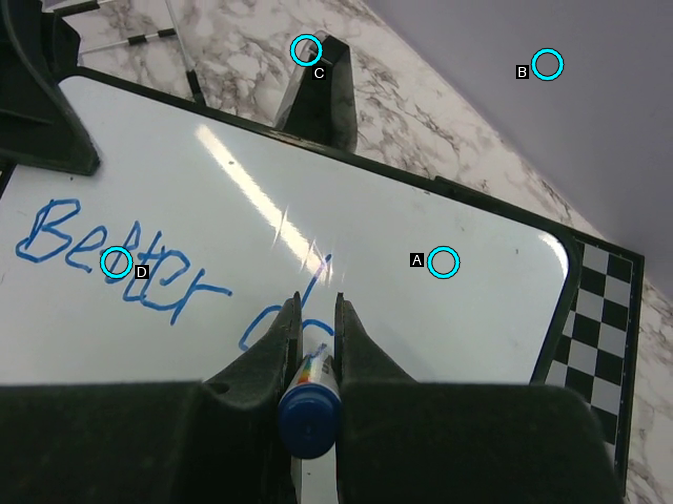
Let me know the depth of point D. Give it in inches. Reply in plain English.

The depth is 8.2 in.

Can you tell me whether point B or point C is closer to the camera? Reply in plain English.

The nearer one is point C.

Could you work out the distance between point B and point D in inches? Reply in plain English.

22.2 in or so.

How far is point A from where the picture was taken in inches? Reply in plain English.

Depth: 7.8 in.

